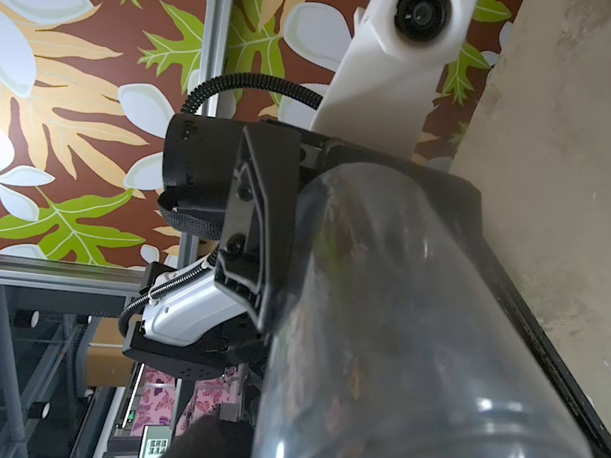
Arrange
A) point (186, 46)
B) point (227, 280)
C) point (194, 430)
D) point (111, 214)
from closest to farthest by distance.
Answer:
point (194, 430)
point (227, 280)
point (186, 46)
point (111, 214)

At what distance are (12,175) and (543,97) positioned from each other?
766 mm

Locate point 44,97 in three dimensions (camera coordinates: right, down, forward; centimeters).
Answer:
(-35.3, -17.2, 61.8)

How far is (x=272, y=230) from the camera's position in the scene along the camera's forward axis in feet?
0.381

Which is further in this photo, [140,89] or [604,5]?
[140,89]

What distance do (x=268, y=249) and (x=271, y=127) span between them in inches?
2.39

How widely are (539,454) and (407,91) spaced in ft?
0.456

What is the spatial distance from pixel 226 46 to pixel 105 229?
0.365 metres

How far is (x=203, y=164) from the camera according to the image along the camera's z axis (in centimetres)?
24.6

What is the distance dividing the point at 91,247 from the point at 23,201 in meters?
0.112

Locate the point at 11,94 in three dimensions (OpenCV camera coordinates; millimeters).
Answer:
(-391, -173, 614)

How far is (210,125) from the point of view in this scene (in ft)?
0.832

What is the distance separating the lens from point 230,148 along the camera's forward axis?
24.9 cm

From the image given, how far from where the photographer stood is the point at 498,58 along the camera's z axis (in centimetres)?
55.6

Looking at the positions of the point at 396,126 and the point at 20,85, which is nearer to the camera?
the point at 396,126

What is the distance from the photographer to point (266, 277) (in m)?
0.107

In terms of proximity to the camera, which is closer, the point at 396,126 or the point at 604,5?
the point at 396,126

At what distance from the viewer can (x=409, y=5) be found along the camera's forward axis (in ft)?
0.459

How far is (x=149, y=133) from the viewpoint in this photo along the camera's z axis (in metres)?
0.650

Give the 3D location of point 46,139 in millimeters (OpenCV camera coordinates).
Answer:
(-367, -123, 650)

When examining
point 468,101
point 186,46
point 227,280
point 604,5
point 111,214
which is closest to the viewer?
point 227,280

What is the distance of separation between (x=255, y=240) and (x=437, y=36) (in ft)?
0.332

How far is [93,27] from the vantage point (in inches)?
22.46
